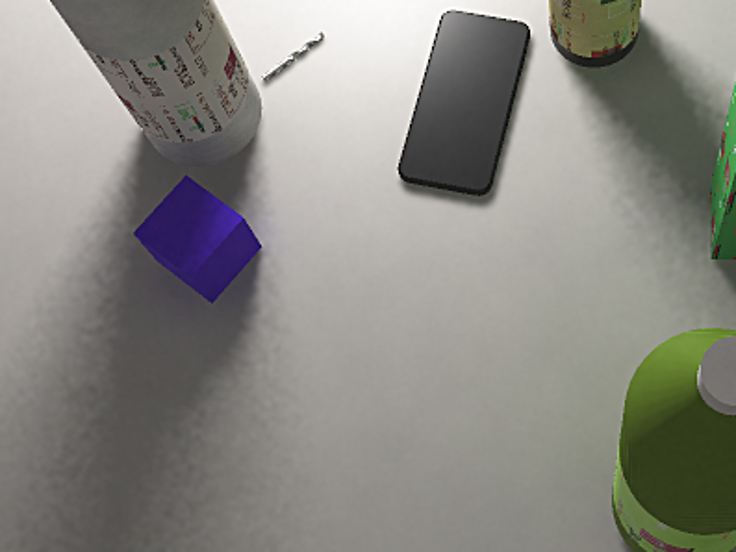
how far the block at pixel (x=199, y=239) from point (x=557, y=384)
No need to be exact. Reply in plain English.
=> The real-world distance between the block at pixel (x=199, y=239) and point (x=557, y=384) is approximately 26 cm.
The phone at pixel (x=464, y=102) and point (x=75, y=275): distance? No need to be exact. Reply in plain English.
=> The estimated distance from point (x=75, y=275) to the phone at pixel (x=464, y=102) is 31 cm.
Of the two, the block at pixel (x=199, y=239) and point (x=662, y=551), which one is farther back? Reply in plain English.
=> Of the block at pixel (x=199, y=239) and point (x=662, y=551), the camera is farther from the block at pixel (x=199, y=239).
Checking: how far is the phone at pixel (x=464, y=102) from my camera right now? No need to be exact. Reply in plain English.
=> The phone at pixel (x=464, y=102) sits 92 cm from the camera.
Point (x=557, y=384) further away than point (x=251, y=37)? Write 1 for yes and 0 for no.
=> 0
